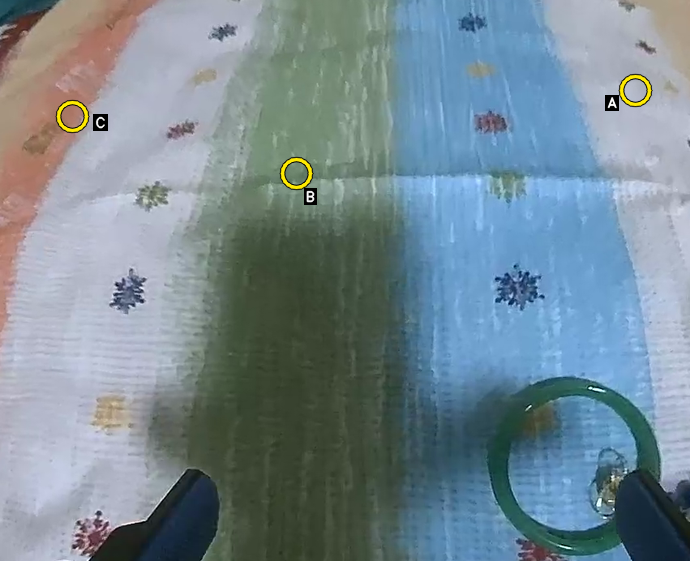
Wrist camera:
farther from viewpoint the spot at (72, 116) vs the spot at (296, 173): the spot at (72, 116)
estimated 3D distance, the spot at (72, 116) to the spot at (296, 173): 202 millimeters
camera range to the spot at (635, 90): 286 millimeters
